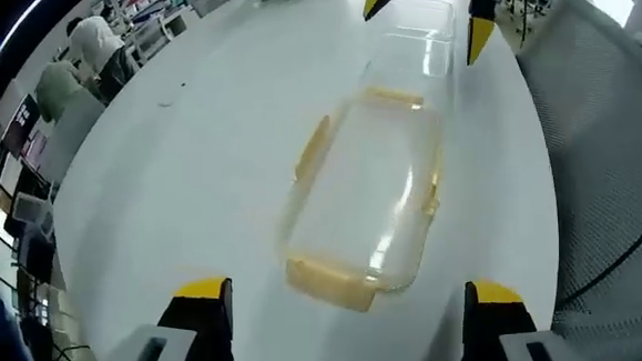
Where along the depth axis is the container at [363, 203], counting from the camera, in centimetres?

18.3 cm.

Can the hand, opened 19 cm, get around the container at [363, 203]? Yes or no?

yes

